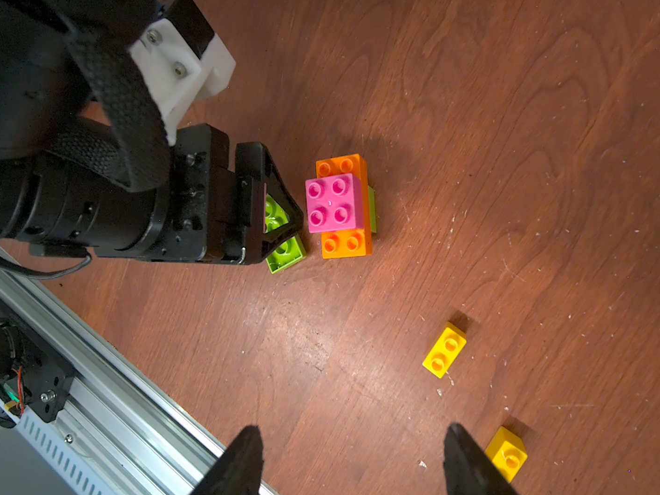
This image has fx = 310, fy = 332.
Along the gripper's own up/down axis, how far is the pink block located at [341, 205] from the gripper's pointing line in centimetres? -> 3.3 up
Along the gripper's forward direction, how far do the fingertips have left to the pink block located at [341, 205] in centimetres? -> 12.5
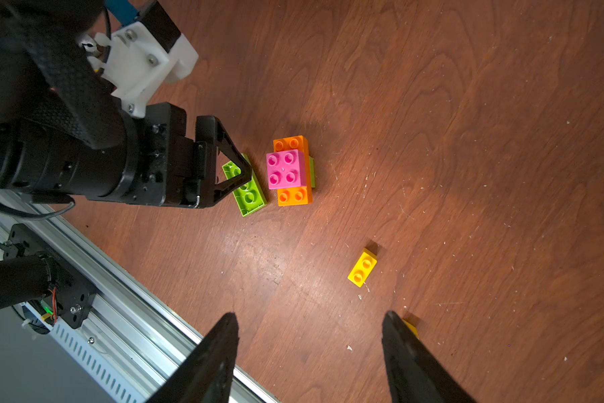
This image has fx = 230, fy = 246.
Along the gripper's own up/down axis, how far is the pink block located at [291, 171] from the gripper's pointing line in centimetres? -> 1.6 up
Along the gripper's forward direction, how far do the fingertips have left to the pink block located at [291, 171] in centimetres? -> 13.1
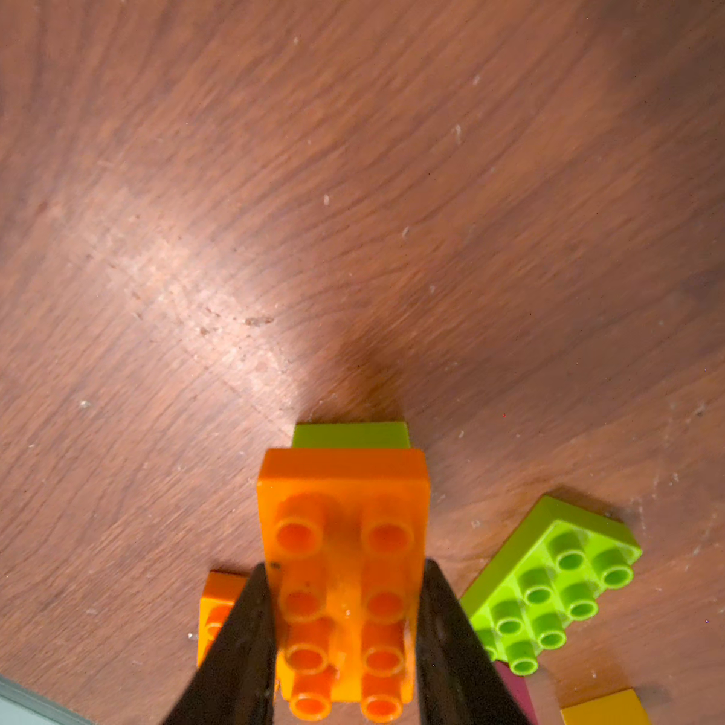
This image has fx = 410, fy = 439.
Along the gripper's own up/down axis, how far is the short lime-green brick from the gripper's pointing line in centimetres? -> 2.1 up
Along the gripper's forward direction, how far do the fingertips have left to the short lime-green brick in centimetres? -> 2.7
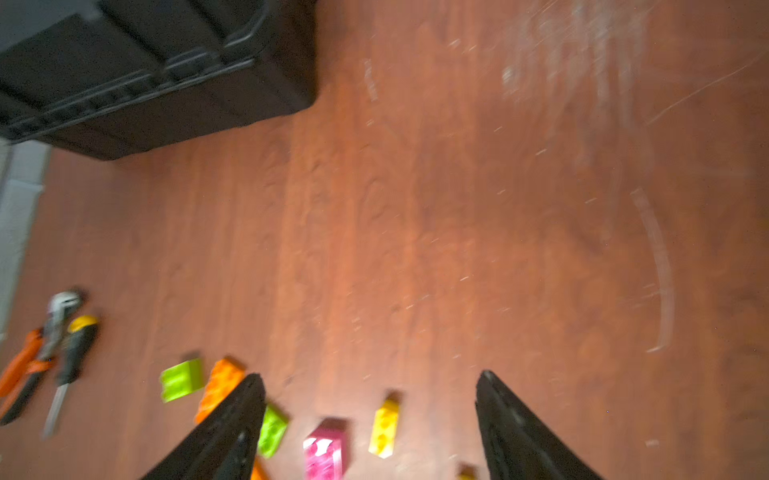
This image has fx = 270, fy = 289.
Along the gripper's own up/down axis, how far is the yellow brick located at [385, 429] from the gripper's pointing line in centimetres? -> 15.4 down
Along the gripper's forward direction, how far do the fingertips have left to the yellow brick located at [385, 429] in centimetres? -> 7.5
